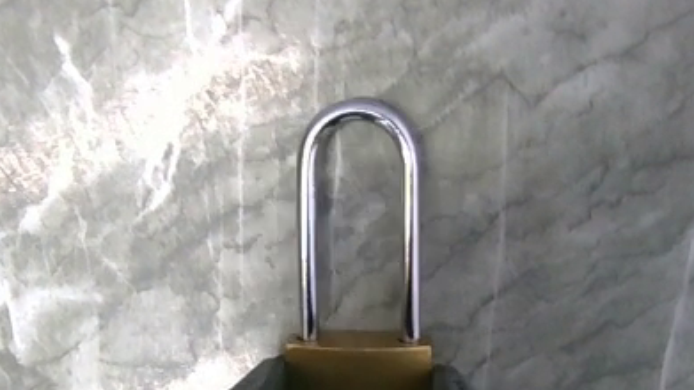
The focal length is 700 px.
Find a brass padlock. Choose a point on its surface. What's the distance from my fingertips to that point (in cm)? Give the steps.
Where the fingertips would meet: pixel (362, 377), depth: about 14.9 cm
Brass padlock: pixel (359, 387), depth: about 14.1 cm
Ahead = object depth - fingertip depth = 14.1 - 14.9 = -0.8 cm
Right of the fingertips: about 0.0 cm
Down from the fingertips: about 0.1 cm
Total distance = sqrt(ahead^2 + right^2 + down^2) = sqrt((-0.8)^2 + 0.0^2 + 0.1^2) = 0.8 cm
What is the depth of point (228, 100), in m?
0.136
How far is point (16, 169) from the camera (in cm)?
14.2
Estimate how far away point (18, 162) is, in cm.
14.1
